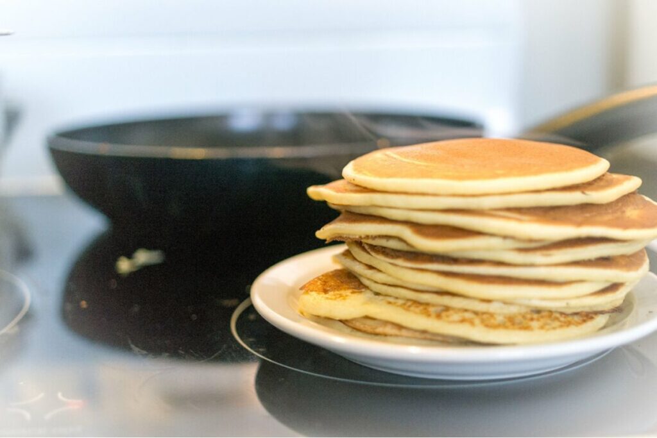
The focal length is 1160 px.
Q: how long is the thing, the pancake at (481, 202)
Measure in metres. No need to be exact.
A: Estimated 0.14 metres.
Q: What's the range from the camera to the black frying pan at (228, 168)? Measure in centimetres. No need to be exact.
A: Somewhere near 69 centimetres.
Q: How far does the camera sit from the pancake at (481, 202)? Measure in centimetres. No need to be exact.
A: 49 centimetres.
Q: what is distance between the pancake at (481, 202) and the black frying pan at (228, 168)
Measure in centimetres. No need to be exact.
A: I'd say 24 centimetres.
